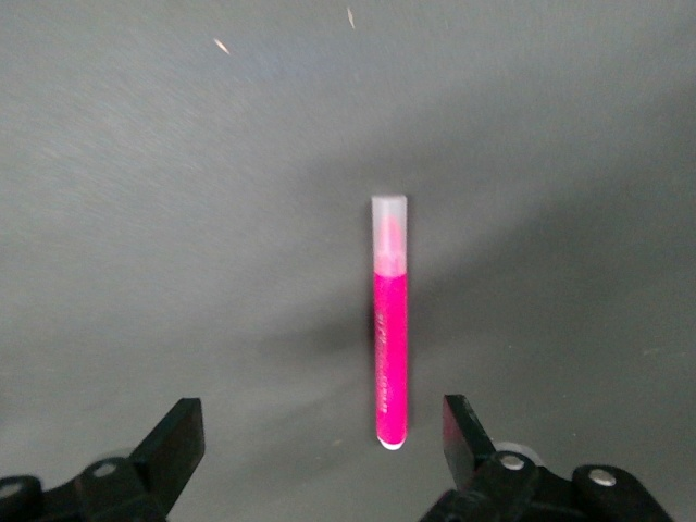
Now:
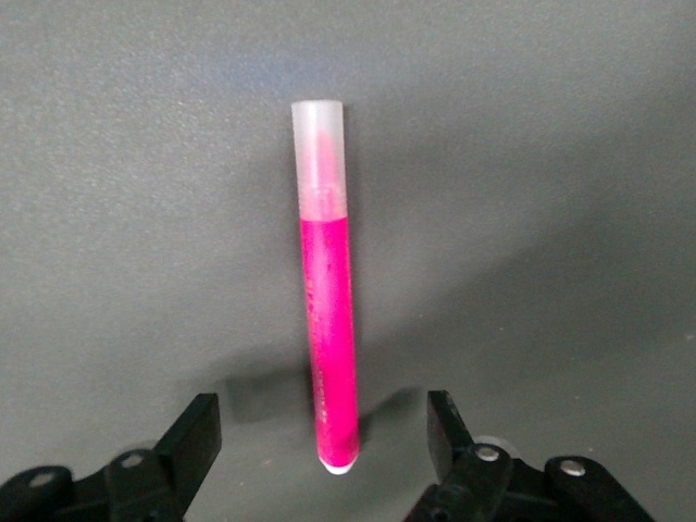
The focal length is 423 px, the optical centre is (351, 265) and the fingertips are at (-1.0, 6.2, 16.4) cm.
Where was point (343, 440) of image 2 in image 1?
[397, 426]
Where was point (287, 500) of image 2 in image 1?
[353, 469]
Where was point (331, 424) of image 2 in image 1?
[390, 413]
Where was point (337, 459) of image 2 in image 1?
[392, 438]
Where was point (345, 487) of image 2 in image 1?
[399, 458]
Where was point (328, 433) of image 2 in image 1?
[388, 419]
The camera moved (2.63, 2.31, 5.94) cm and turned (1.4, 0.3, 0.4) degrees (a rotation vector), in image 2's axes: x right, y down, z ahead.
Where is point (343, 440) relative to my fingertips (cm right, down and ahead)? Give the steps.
Match in image 1: (397, 426)
Lens distortion: small
With the camera's turn undone = (397, 426) rotated by (-1.4, -0.3, -0.4) degrees = (396, 438)
Shift in x = 396 - 343 = 53 px
Pixels from centre = 396 - 351 = 45 px
Depth = (focal length * move right - pixels from centre * move ahead) / shift = (423 * 2.63 - 45 * 5.94) / 53 = (1112.49 - 267.3) / 53 = 845.19 / 53 = 15.9 cm
Right of the camera = (x - centre x) * depth / focal length = (343 - 351) * 15.9 / 423 = -0.3 cm
Down from the camera = (y - centre y) * depth / focal length = (440 - 265) * 15.9 / 423 = 6.6 cm
From the fingertips = (right, down, depth) - fingertips = (-0.3, 6.6, 15.9) - (-1.0, 6.2, 16.4) = (0.7, 0.4, -0.5) cm
Would closing now pinch that exact spot? yes
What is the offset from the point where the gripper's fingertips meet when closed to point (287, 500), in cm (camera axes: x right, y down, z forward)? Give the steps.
Match in image 1: (353, 469)
Lens distortion: small
With the camera's turn undone = (353, 469) rotated by (-1.4, -0.3, -0.4) degrees = (352, 482)
Shift in x = 352 - 287 = 65 px
Pixels from centre = 352 - 351 = 1 px
Depth = (focal length * move right - pixels from centre * move ahead) / shift = (423 * 2.63 - 1 * 5.94) / 65 = (1112.49 - 5.94) / 65 = 1106.55 / 65 = 17.0 cm
Right of the camera = (x - centre x) * depth / focal length = (287 - 351) * 17.0 / 423 = -2.6 cm
Down from the camera = (y - centre y) * depth / focal length = (500 - 265) * 17.0 / 423 = 9.4 cm
From the fingertips = (right, down, depth) - fingertips = (-2.6, 9.4, 17.0) - (-1.0, 6.2, 16.4) = (-1.6, 3.2, 0.6) cm
Would closing now pinch that exact spot? no
